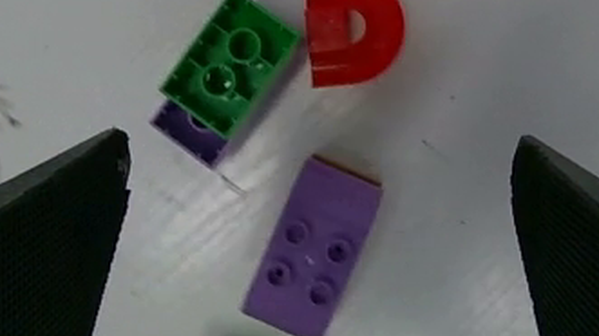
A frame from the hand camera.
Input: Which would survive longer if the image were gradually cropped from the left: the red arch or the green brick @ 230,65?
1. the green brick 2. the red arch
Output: 2. the red arch
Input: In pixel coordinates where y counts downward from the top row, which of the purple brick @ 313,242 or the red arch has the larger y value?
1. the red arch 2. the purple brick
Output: 2. the purple brick
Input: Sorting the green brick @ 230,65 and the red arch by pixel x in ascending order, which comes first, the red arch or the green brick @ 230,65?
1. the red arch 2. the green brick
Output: 2. the green brick
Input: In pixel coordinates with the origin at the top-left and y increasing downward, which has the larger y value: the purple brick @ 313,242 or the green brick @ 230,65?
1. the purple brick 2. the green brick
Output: 1. the purple brick
